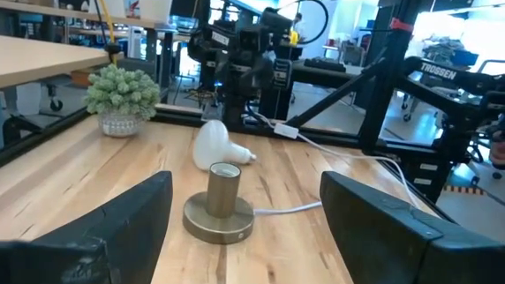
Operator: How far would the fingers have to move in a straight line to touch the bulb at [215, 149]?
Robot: My estimate: 16.4 inches.
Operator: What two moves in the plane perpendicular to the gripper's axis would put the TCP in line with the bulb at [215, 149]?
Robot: Move the gripper 1.1 inches to the left and 5.9 inches down.
